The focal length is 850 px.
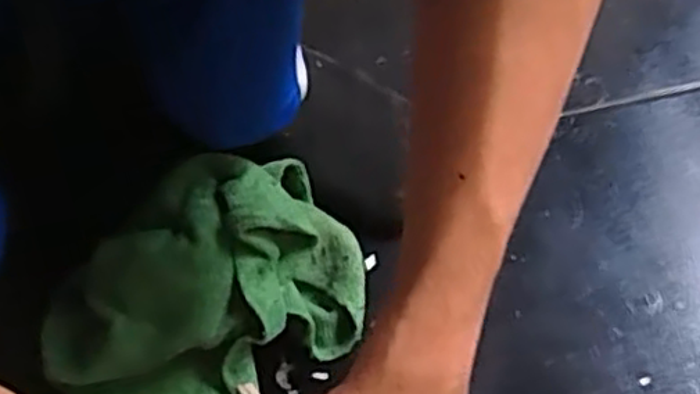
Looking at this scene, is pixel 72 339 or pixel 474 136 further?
pixel 72 339

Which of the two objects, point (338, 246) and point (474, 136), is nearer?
point (474, 136)

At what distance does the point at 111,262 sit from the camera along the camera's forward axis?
47.8 cm

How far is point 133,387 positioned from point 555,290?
26.0 cm

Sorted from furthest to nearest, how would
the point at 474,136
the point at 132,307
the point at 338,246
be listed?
the point at 338,246 → the point at 132,307 → the point at 474,136

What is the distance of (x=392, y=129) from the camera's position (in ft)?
1.857

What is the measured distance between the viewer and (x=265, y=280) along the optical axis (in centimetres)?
49.4

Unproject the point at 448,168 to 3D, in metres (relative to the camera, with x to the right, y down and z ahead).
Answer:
(0.036, -0.010, 0.308)

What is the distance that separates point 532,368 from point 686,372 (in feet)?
0.309

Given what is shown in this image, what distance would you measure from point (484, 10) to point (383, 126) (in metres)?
0.262

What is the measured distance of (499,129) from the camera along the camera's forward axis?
30.3cm

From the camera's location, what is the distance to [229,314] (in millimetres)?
483

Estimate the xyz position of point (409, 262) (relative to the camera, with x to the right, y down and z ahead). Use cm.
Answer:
(2.2, 2.4, 31.1)

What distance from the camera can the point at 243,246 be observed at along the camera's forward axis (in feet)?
1.583

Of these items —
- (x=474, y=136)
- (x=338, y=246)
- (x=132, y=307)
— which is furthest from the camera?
(x=338, y=246)

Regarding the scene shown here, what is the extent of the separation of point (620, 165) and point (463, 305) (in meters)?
0.304

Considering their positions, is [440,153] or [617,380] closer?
[440,153]

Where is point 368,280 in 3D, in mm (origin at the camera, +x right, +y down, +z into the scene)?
(11, 51, 516)

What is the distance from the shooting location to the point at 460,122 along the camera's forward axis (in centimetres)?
30.8

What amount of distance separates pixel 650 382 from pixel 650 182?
0.460ft

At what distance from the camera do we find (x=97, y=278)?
47.7cm

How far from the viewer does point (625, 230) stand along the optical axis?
54.3 cm

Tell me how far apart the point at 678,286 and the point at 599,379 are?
0.087 meters
